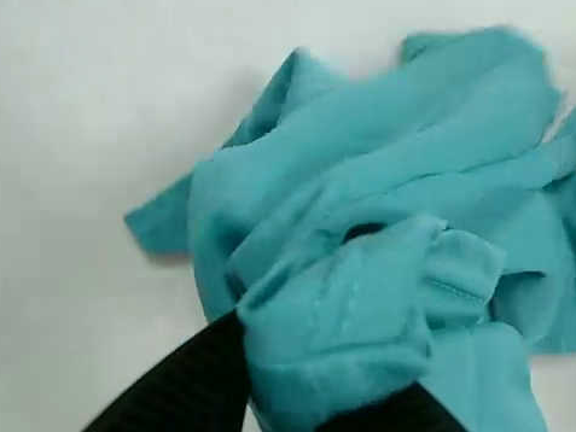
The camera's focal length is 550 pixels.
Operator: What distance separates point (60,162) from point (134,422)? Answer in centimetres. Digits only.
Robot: 22.8
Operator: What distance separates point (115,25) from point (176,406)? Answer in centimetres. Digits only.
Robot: 22.6
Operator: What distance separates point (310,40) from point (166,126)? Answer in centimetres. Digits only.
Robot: 8.3
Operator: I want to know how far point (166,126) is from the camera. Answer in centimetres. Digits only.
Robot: 27.7
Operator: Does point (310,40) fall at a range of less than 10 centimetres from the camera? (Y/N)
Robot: N
